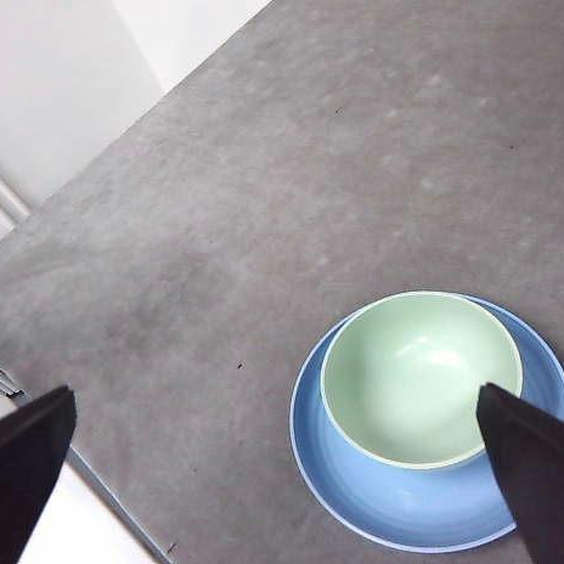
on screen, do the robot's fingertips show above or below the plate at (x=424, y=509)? above
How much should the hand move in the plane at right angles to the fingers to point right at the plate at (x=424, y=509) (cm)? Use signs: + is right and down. [10.1, 21.5]
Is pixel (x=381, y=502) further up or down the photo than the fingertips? down
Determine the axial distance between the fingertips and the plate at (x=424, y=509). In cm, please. 18.6
